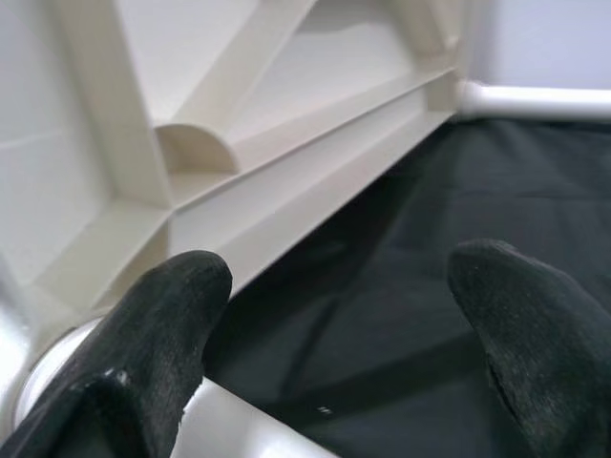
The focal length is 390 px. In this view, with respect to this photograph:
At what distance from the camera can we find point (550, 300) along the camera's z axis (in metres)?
0.07

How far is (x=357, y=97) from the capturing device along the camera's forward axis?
0.858ft

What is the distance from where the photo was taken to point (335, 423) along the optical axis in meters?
0.15

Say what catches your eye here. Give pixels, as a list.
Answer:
- leg [219, 428]

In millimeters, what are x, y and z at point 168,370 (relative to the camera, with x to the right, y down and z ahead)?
(-24, 26, 67)

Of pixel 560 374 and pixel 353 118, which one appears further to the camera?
pixel 353 118

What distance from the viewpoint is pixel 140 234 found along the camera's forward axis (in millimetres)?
120

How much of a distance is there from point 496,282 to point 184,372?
0.215ft

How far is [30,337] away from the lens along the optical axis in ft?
0.35

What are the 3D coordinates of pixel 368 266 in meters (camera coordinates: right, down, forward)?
(0.043, 0.028, 0.257)

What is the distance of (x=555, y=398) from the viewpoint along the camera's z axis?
0.06 meters

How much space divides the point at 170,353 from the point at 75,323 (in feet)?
0.20

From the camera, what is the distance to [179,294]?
74 millimetres

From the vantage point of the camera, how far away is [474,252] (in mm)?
90

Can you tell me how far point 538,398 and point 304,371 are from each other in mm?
125

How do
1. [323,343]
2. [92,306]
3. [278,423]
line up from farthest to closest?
[323,343] > [278,423] > [92,306]

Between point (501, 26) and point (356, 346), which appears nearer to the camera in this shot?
point (356, 346)

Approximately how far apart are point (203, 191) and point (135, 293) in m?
0.07
